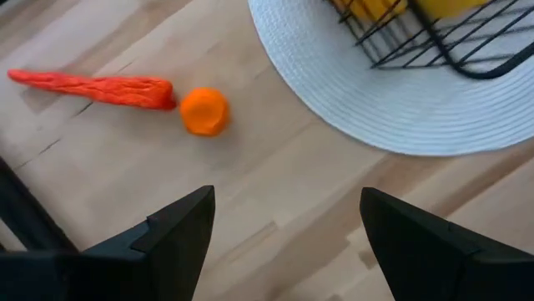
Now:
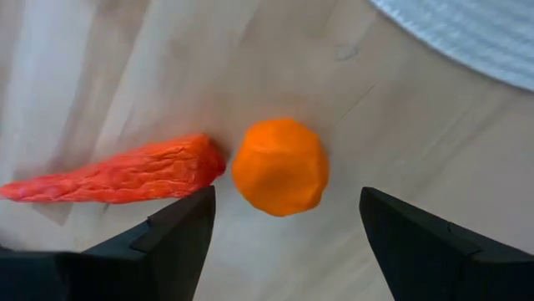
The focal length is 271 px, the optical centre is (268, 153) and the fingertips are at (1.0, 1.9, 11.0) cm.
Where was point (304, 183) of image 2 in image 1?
[214, 116]
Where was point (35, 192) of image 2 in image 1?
[41, 79]
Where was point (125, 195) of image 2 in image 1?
[109, 98]
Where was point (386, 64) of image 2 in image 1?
[268, 86]
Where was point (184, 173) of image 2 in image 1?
[155, 94]
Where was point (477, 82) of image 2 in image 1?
[303, 108]
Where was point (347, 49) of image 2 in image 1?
[253, 75]
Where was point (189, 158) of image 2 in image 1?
[162, 87]
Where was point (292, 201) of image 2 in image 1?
[205, 125]
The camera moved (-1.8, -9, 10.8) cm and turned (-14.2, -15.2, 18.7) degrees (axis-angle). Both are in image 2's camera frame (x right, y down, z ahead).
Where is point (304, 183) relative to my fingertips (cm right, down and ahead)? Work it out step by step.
Same point in image 1: (214, 116)
Lens distortion: small
Corrected for the turn = (214, 116) rotated by (14.2, 15.2, -18.7) degrees = (264, 55)
Disparity in y = 55 − 183 = -128 px
Pixels from centre = 55 − 153 = -98 px
Depth = (focal length × move down − pixels from centre × move ahead) / disparity = (271 × (-9) − (-98) × 10.8) / (-128) = (-2439 − (-1058.4)) / (-128) = -1380.6 / (-128) = 10.8 cm
Right of the camera = (x − centre x) × depth / focal length = (304 − 268) × 10.8 / 271 = 1.4 cm
Down from the camera = (y − centre y) × depth / focal length = (183 − 153) × 10.8 / 271 = 1.2 cm
From the fingertips = (right, down, depth) − fingertips = (1.4, 1.2, 10.8) − (1.0, 1.9, 11.0) = (0.4, -0.7, -0.2) cm
Would the fingertips close on that exact spot? yes
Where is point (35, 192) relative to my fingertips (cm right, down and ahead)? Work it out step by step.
Same point in image 1: (41, 79)
Lens distortion: small
Corrected for the turn = (41, 79) rotated by (14.2, 15.2, -18.7) degrees = (113, 82)
Disparity in y = 82 − 192 = -110 px
Pixels from centre = 82 − 153 = -71 px
Depth = (focal length × move down − pixels from centre × move ahead) / disparity = (271 × (-9) − (-71) × 10.8) / (-110) = (-2439 − (-766.8)) / (-110) = -1672.2 / (-110) = 15.2 cm
Right of the camera ≈ -13.3 cm
Down from the camera ≈ 2.3 cm
From the fingertips = (right, down, depth) − fingertips = (-13.3, 2.3, 15.2) − (1.0, 1.9, 11.0) = (-14.3, 0.4, 4.2) cm
Would the fingertips close on that exact spot? no
